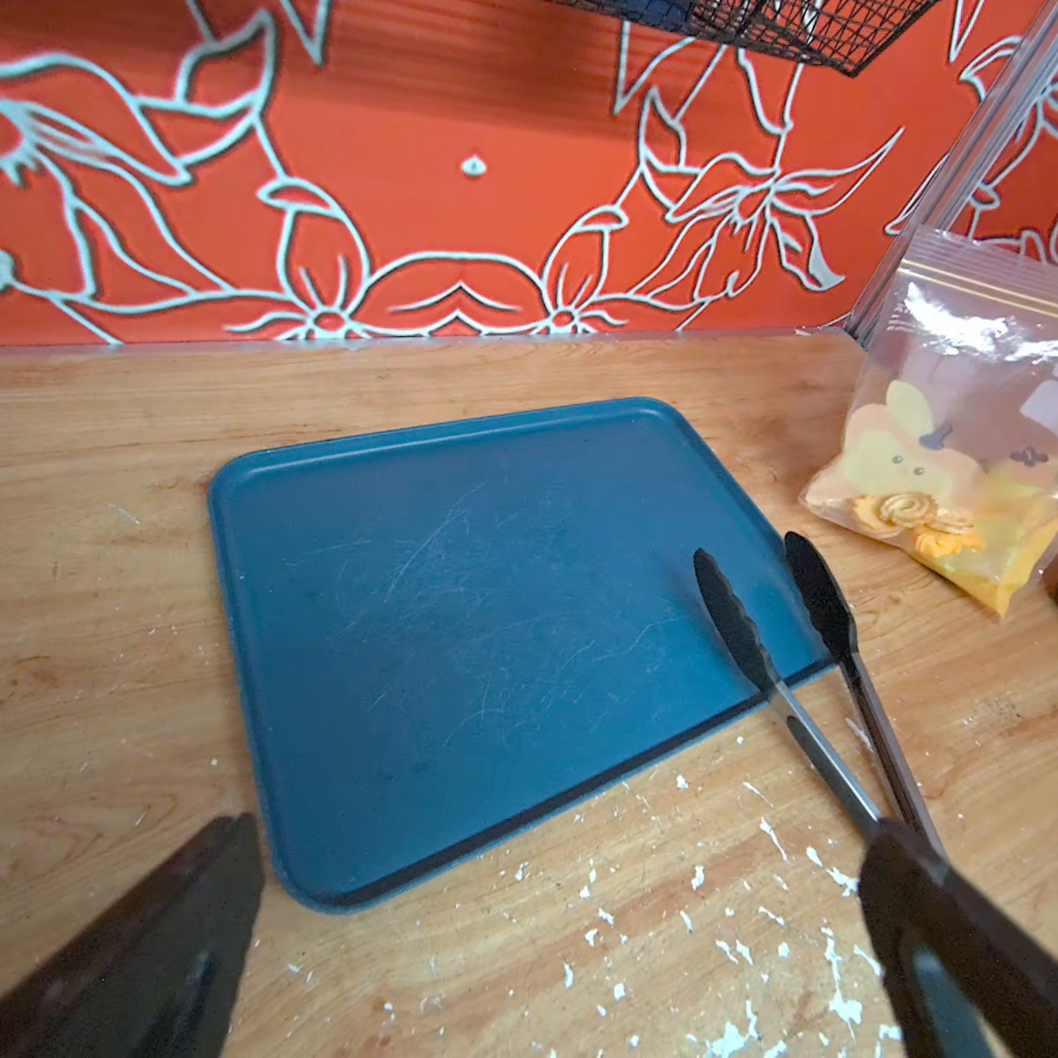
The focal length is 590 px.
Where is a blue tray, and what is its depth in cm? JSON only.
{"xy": [477, 648], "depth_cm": 35.0}
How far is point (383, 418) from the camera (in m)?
0.460
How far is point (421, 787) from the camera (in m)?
0.294
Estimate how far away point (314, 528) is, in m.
0.376
